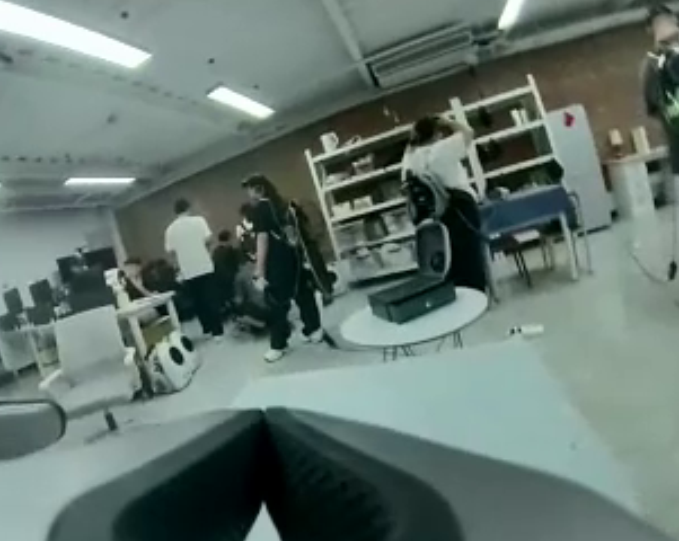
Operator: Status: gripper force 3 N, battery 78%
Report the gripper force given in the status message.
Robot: 3 N
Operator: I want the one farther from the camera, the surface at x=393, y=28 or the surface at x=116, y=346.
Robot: The surface at x=393, y=28 is the farther one.
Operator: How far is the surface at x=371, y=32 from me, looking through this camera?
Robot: It's 3.32 metres away.
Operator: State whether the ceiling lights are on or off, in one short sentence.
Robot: The ceiling lights are on.
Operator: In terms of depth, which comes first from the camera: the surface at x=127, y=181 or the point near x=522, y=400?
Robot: That would be the point near x=522, y=400.
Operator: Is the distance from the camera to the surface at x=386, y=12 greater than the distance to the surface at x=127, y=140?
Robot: No.
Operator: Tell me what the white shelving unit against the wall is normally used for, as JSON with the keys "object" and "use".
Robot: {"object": "white shelving unit", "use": "storing and organizing items"}
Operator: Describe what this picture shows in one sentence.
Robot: A tilted view from behind dark gripper jaws shows several people standing and working in a room with white shelves, desks and a round white table holding a dark box.
